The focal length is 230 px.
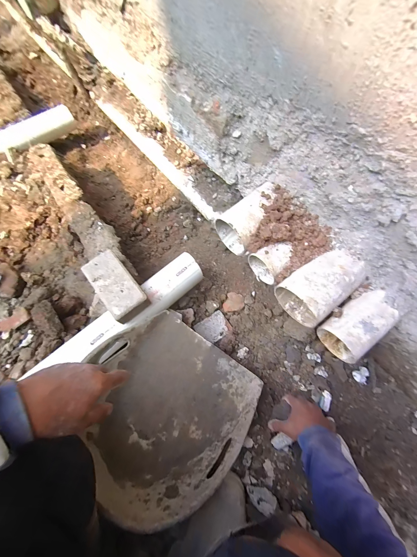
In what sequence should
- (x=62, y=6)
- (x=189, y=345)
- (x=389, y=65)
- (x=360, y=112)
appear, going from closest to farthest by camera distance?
1. (x=389, y=65)
2. (x=360, y=112)
3. (x=189, y=345)
4. (x=62, y=6)

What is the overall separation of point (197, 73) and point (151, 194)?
1.879 ft

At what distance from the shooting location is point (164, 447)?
0.535 m

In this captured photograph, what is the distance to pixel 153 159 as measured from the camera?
115.0 cm

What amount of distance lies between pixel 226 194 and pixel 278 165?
0.344m

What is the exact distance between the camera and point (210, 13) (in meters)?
0.483

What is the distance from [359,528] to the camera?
0.949 feet

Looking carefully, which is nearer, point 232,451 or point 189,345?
point 232,451

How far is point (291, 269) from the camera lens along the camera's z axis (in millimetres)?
524

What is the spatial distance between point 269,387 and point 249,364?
0.272 feet

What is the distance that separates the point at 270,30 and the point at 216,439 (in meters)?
0.827

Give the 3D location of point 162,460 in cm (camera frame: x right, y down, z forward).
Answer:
(-10.5, 41.5, 52.2)

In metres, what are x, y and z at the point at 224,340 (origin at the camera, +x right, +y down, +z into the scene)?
(0.051, 0.203, 0.752)

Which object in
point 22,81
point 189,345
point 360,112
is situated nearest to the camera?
point 360,112

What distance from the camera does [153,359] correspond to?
0.646m

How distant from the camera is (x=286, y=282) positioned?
1.612ft

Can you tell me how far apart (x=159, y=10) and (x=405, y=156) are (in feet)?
2.364

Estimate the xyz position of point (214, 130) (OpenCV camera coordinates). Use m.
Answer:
(0.017, -0.414, 0.641)

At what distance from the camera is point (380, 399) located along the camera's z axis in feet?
2.017

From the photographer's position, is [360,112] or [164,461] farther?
[164,461]

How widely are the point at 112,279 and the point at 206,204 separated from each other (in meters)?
0.505

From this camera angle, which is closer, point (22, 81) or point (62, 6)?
point (62, 6)

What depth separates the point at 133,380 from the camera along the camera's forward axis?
0.614 metres
